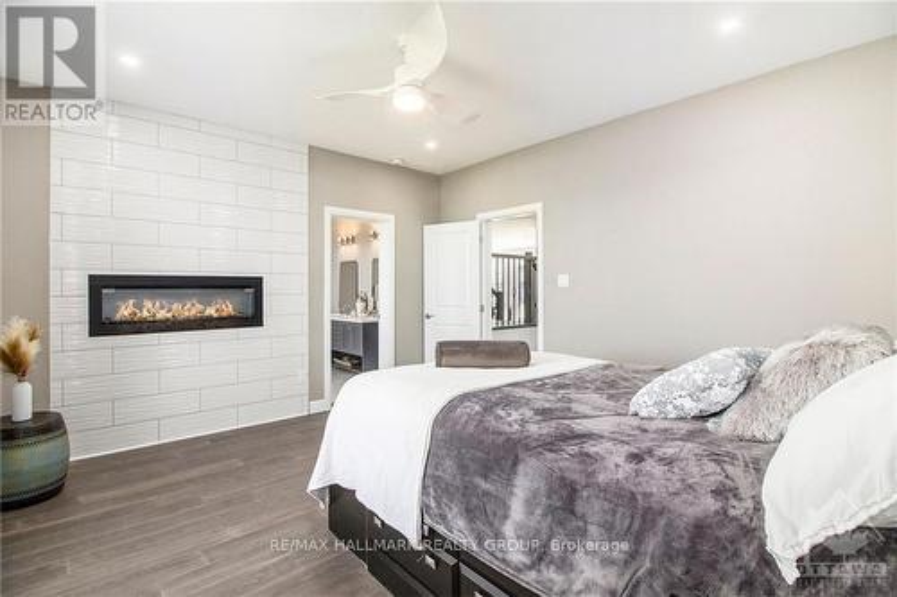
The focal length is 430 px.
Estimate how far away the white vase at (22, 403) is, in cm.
260.5
